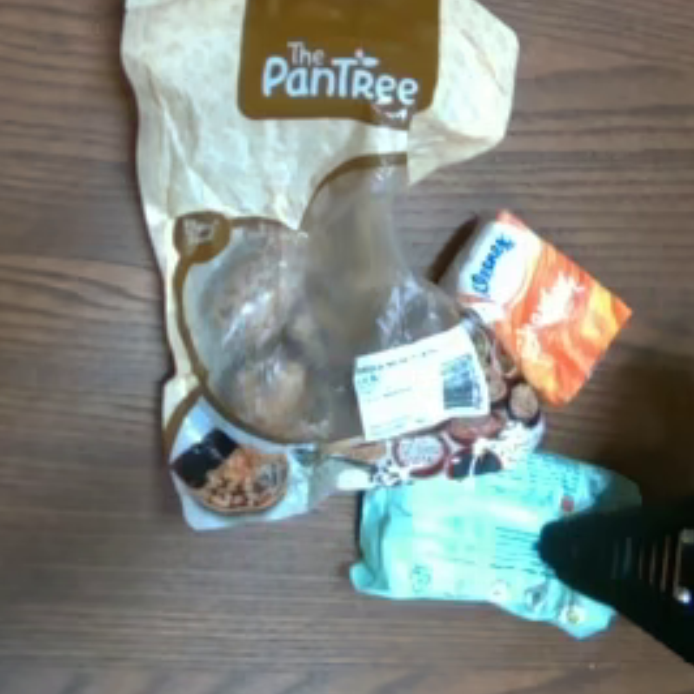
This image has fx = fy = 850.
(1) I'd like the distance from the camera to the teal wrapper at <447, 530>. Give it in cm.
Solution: About 34.2 centimetres.
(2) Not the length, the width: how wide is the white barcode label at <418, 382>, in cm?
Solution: About 3.2 centimetres.
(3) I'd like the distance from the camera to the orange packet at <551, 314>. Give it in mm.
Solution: About 350 millimetres.
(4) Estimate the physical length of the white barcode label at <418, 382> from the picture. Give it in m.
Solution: About 0.047 metres.
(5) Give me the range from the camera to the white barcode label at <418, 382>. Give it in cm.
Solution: About 30.8 centimetres.
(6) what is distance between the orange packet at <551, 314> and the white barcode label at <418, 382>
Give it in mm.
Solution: About 77 millimetres.
